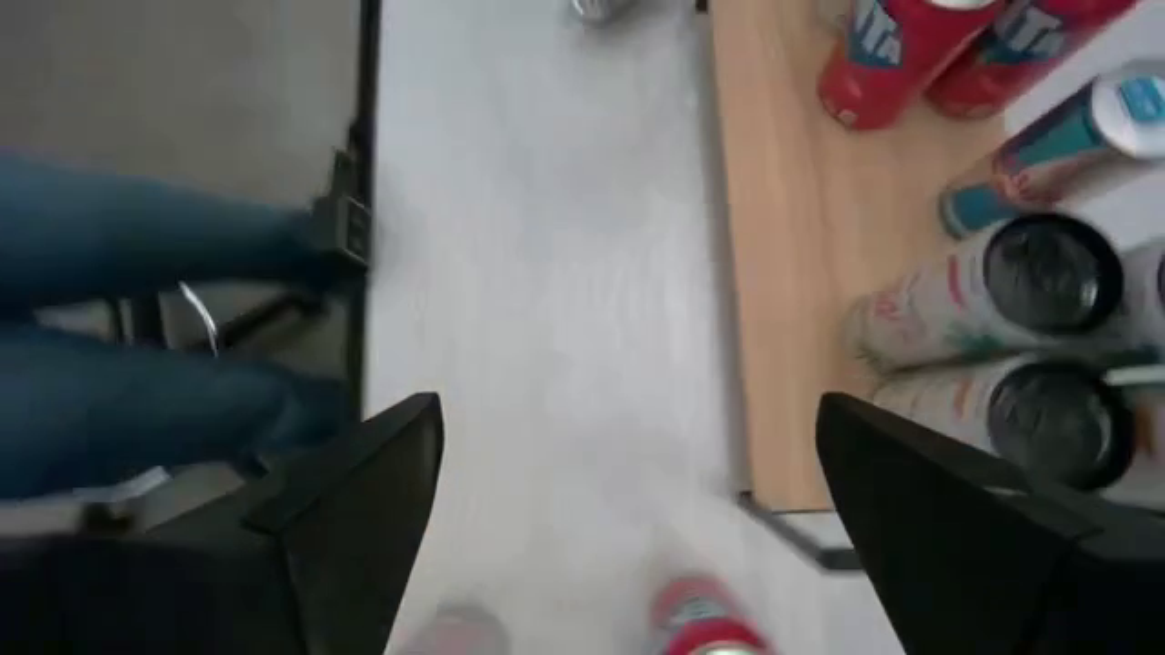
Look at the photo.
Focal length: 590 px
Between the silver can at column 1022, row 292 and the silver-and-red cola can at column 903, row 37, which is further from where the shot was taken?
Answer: silver-and-red cola can
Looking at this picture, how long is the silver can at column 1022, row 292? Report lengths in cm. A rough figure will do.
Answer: 15
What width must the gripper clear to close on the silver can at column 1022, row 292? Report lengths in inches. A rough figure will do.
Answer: 2
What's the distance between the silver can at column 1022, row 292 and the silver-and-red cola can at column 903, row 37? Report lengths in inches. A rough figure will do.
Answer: 7
